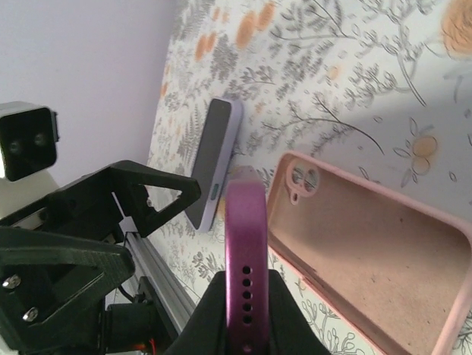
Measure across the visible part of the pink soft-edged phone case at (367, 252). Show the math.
Real size ≈ 8.0 cm
Edge pixels: (340, 317), (393, 191)
Size in the image = √((393 - 340)² + (317 - 191)²) = 137 px
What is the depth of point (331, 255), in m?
0.207
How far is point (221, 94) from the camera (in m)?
0.399
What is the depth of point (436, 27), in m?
0.168
